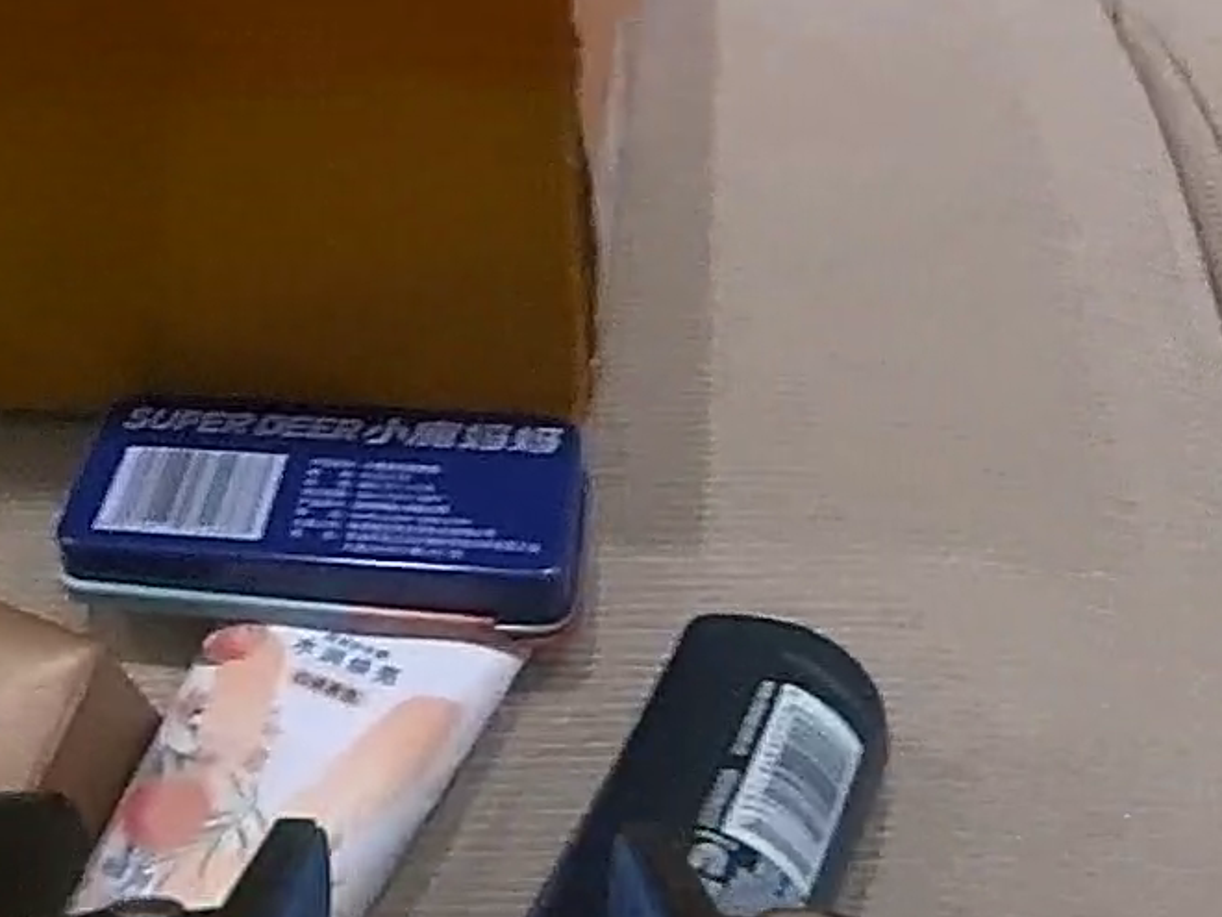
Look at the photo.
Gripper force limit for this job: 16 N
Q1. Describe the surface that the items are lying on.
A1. Beige ribbed fabric

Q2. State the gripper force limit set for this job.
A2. 16 N

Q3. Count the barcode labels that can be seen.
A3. Two

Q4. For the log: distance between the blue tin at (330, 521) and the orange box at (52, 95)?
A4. 0.08m

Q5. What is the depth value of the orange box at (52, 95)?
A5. 0.20m

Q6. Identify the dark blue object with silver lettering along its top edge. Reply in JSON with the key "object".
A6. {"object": "rectangular tin"}

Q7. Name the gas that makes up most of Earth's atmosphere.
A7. Nitrogen

